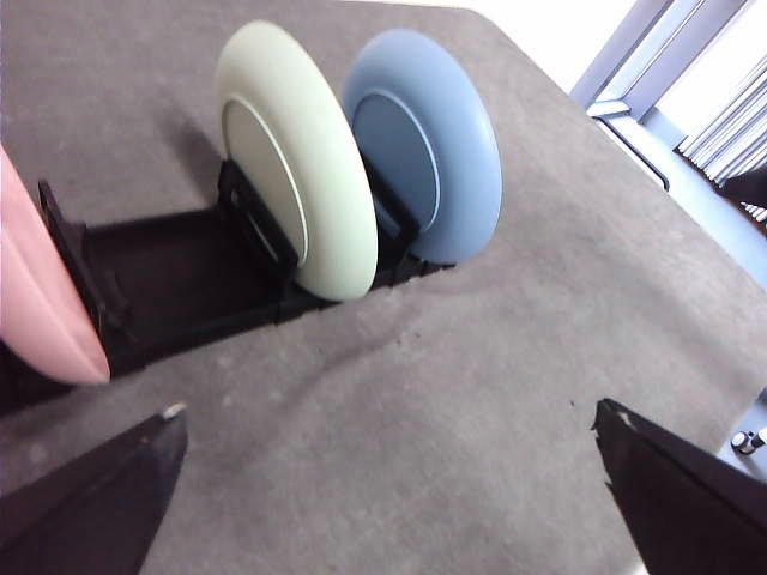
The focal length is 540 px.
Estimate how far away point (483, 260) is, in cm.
59.5
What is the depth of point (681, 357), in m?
0.639
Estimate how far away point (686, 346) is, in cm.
65.8
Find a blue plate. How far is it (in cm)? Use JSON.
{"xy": [414, 108], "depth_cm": 35.2}
